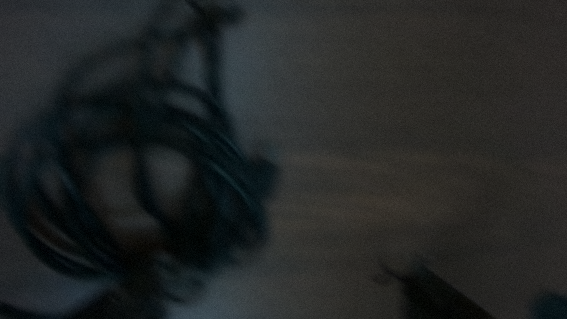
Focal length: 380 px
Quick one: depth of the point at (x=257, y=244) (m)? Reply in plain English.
Judging by eye, the point at (x=257, y=244) is 0.244 m from the camera.
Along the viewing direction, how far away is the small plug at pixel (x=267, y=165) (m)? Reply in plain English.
The small plug at pixel (x=267, y=165) lies at roughly 0.243 m from the camera.
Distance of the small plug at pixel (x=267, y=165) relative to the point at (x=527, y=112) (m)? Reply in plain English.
The straight-line distance between the point at (x=527, y=112) and the small plug at pixel (x=267, y=165) is 0.234 m.
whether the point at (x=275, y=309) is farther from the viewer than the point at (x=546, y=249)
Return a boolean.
false
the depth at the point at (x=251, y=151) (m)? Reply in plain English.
The point at (x=251, y=151) is at a depth of 0.240 m.
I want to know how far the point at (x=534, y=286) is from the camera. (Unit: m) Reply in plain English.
From the lens, the point at (x=534, y=286) is about 0.349 m away.
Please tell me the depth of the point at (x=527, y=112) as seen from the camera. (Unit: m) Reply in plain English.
The point at (x=527, y=112) has a depth from the camera of 0.316 m.
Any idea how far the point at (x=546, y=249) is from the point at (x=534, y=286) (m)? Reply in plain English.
The straight-line distance between the point at (x=546, y=249) and the point at (x=534, y=286) is 0.037 m.
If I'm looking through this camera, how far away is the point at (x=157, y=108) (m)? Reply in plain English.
The point at (x=157, y=108) is at a depth of 0.208 m.
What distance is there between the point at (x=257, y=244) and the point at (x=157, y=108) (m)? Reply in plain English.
The point at (x=257, y=244) and the point at (x=157, y=108) are 0.103 m apart.
